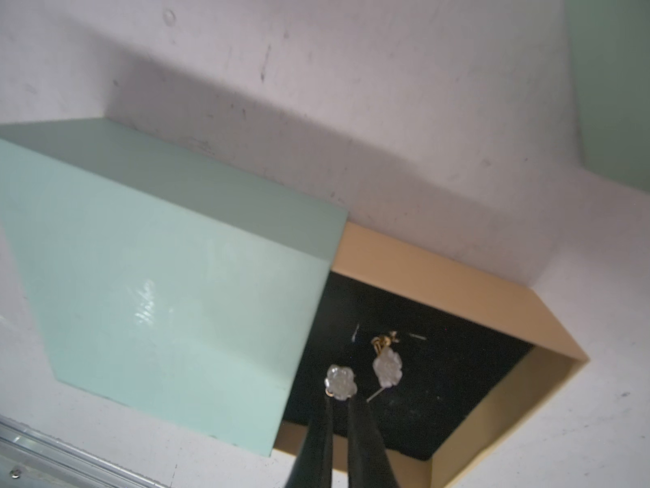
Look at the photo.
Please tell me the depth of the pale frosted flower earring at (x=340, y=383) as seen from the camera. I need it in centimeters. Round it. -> It's 11 cm away.
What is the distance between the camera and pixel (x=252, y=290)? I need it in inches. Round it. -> Close to 3 in.
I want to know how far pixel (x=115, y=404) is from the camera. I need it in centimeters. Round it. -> Its depth is about 17 cm.
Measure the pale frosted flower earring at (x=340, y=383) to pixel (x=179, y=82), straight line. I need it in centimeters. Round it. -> Around 11 cm, point to point.
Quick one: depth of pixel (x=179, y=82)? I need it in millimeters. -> 84 mm from the camera.
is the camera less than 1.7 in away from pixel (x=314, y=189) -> No.
